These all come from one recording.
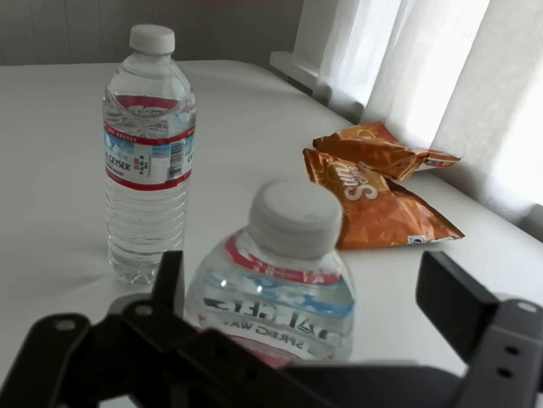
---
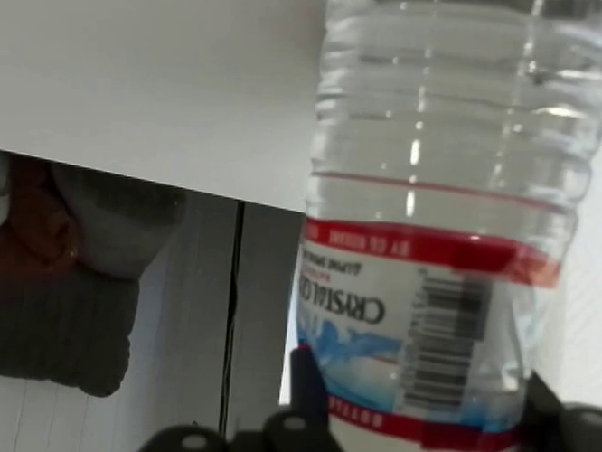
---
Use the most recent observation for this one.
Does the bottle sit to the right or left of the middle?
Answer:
right
